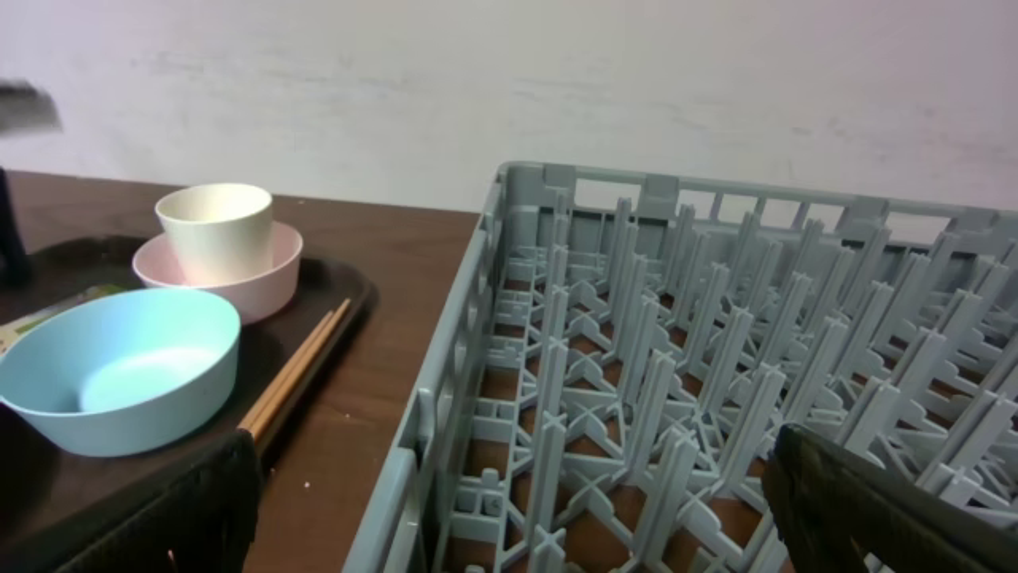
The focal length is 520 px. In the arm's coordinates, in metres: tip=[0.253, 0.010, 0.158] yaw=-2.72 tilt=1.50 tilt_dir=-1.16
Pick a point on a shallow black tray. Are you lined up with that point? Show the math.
Shallow black tray: pixel (54, 483)
Going straight down, the gripper lands: below the image
Error right in the image ≈ -0.227 m
Error up in the image ≈ 0.115 m
Image right, in the arm's axes = (cos(yaw), sin(yaw)) = (cos(-2.72), sin(-2.72)) = (-0.912, -0.409)
Image up, in the arm's axes = (-sin(yaw), cos(yaw)) = (0.409, -0.912)
Move = error right × image right + error up × image up = -0.227 × (-0.912, -0.409) + 0.115 × (0.409, -0.912) = (0.254, -0.012) m
Target = tip + move = (0.253, 0.010) + (0.254, -0.012) = (0.507, -0.002) m
Distance to move = √(0.254² + (-0.012)²) = 0.254 m
Lined up (within 0.02 m)? 0.254 ≥ 0.02, so no
